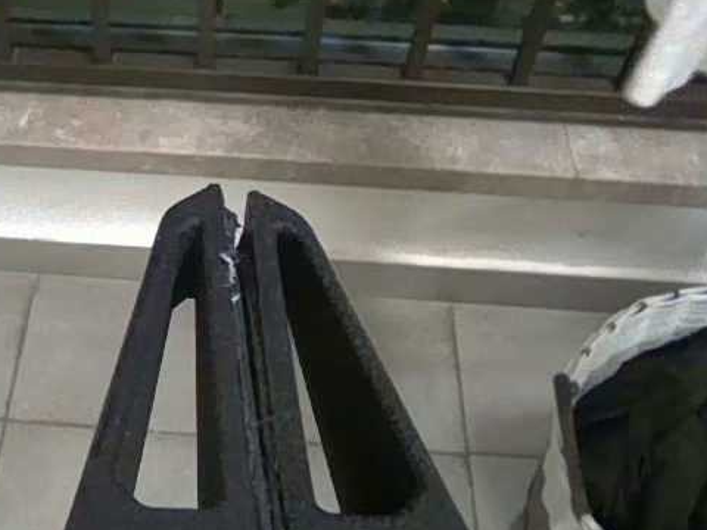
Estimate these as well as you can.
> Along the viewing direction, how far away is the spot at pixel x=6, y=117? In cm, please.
115.2 centimetres
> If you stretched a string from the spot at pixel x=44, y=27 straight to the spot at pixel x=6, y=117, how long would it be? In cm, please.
12.2 centimetres
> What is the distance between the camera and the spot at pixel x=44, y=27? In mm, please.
1157 millimetres
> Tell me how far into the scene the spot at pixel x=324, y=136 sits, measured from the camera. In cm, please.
120.7 centimetres
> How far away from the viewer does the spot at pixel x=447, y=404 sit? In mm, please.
1327 millimetres
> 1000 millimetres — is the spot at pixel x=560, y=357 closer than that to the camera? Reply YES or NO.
NO
